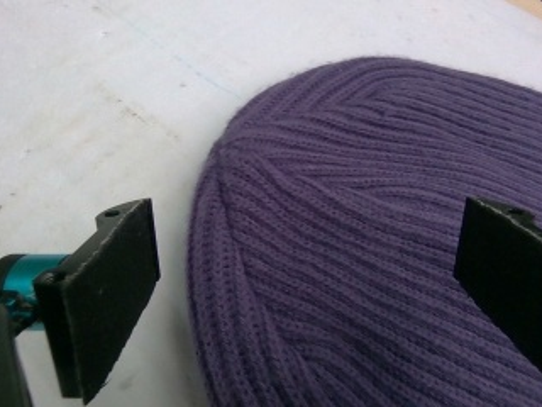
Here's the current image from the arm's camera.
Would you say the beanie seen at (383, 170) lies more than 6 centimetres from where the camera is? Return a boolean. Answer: true
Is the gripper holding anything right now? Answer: No, its jaws look empty
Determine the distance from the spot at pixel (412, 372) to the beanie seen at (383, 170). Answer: 8 centimetres
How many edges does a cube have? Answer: Twelve edges
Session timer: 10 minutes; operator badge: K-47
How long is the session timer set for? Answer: The session timer is set for 10 minutes.
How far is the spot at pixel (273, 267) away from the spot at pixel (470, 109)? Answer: 12 centimetres
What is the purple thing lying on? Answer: A whitish surface
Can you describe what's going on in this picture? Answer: A purple ribbed knit item that looks like a beanie lies on a whitish, slightly marked surface. Two black gripper jaws are open at the left and right edges, with a shiny teal part visible beside the left one.
